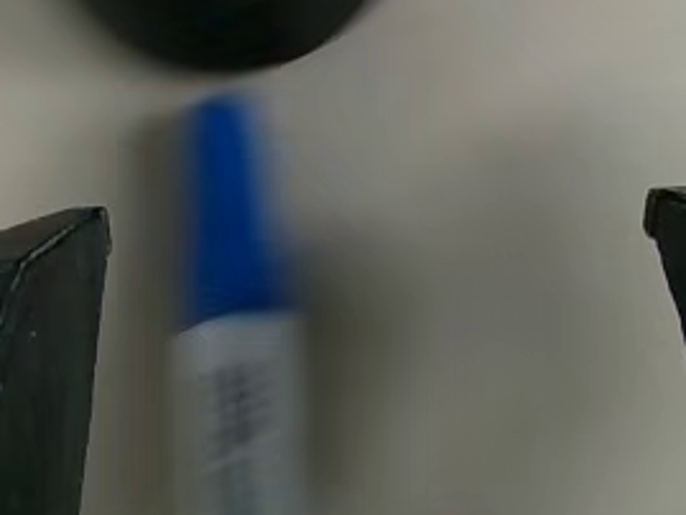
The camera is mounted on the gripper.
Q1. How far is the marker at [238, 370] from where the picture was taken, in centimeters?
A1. 12.6 cm

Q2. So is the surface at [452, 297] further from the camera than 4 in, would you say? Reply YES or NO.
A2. YES

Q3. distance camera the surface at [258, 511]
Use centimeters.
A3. 12.1 cm

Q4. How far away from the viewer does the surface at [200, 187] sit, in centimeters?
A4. 13.8 cm

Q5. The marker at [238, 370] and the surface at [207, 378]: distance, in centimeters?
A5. 0.4 cm

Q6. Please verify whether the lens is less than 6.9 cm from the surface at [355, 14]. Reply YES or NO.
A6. NO

